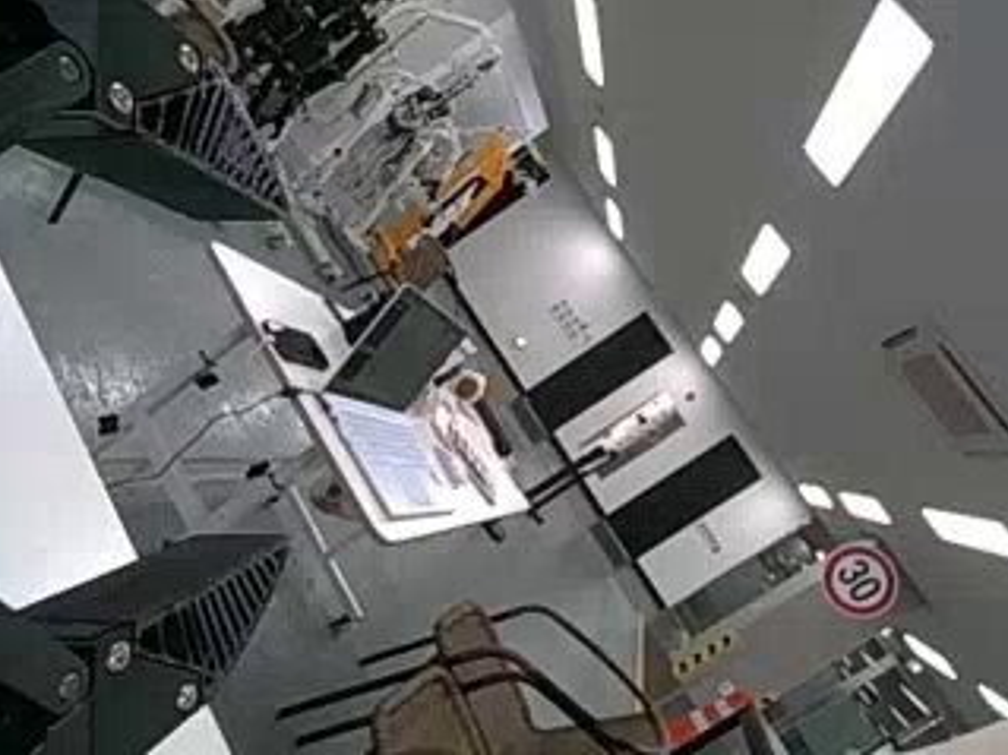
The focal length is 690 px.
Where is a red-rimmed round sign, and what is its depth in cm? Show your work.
Position in the image: (861, 582)
Endpoints: (823, 581), (898, 581)
Apparent size = 898 - 823 = 75 px
Actual size ≈ 47.0 cm
Depth = focal length · actual size / apparent size = 690 · 47.0 / 75 = 432.4 cm
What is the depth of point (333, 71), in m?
3.212
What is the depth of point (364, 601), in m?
2.418
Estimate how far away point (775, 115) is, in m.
3.765
